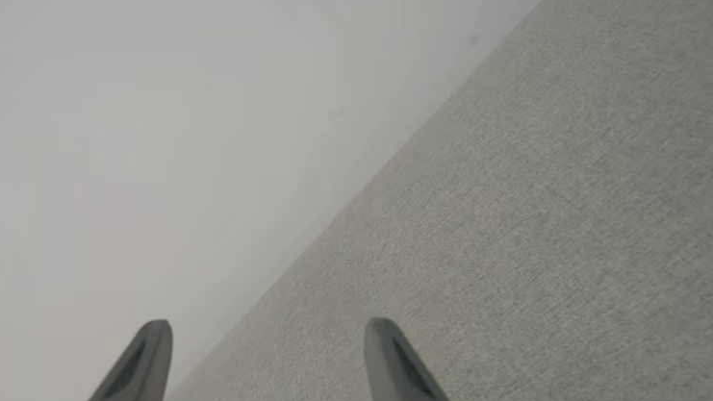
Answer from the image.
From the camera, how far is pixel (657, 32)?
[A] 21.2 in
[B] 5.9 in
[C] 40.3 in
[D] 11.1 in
D

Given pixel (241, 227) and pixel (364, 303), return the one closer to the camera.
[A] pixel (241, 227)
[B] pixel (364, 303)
B

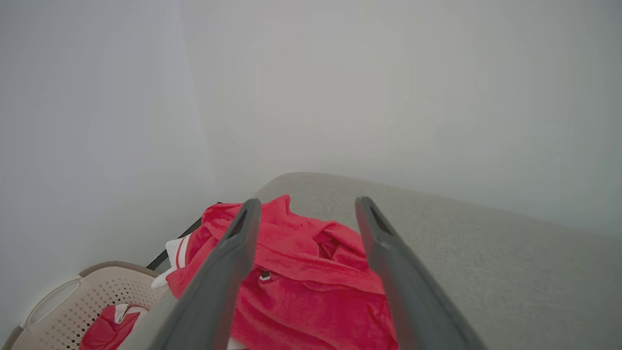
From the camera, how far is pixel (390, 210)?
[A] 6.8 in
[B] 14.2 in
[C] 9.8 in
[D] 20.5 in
B

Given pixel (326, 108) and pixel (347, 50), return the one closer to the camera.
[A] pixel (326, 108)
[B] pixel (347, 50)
B

